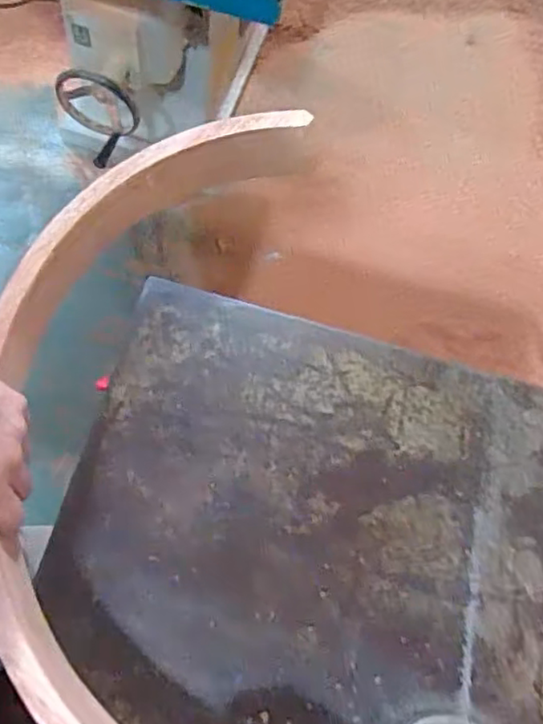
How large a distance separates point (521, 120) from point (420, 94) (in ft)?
1.006

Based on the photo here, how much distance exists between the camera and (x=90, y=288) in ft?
4.820

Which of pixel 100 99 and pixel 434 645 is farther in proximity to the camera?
pixel 100 99

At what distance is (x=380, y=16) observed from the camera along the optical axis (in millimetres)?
1811

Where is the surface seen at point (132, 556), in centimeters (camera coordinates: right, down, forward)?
(-11.6, 15.3, 54.6)

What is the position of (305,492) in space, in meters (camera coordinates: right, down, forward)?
(0.025, 0.105, 0.577)

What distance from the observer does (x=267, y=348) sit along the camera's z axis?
2.002ft

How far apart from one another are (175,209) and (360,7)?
0.909 metres

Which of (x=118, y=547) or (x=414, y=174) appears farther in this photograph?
(x=414, y=174)

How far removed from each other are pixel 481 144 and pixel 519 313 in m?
0.492

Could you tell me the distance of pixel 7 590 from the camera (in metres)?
0.447

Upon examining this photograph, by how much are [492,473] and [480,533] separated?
51 millimetres

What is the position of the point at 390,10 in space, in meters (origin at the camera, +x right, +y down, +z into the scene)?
(0.359, -1.059, 1.822)

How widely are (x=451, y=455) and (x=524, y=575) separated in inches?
4.04

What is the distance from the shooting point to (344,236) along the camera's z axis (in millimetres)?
1585

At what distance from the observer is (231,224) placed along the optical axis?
5.216 ft

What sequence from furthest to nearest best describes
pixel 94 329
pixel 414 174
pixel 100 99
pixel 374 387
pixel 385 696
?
pixel 414 174, pixel 94 329, pixel 100 99, pixel 374 387, pixel 385 696

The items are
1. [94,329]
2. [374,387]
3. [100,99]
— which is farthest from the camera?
[94,329]

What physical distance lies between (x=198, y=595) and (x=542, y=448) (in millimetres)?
323

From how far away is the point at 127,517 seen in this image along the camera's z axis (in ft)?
1.810

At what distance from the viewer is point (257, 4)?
2.554 ft

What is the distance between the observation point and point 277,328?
24.21 inches
